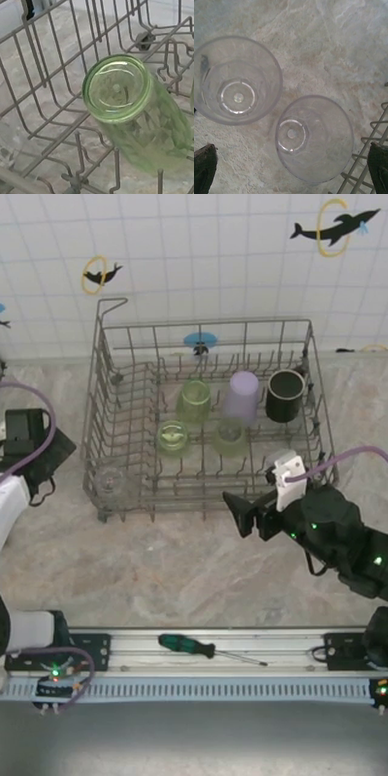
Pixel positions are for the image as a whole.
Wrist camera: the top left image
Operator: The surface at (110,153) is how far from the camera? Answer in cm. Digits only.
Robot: 47.5
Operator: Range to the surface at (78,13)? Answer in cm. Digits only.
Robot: 84.4
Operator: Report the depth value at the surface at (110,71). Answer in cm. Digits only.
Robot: 33.3
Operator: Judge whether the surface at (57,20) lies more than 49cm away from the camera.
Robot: yes
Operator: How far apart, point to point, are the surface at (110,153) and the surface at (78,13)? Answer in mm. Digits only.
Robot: 451
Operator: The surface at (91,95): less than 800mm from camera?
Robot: yes
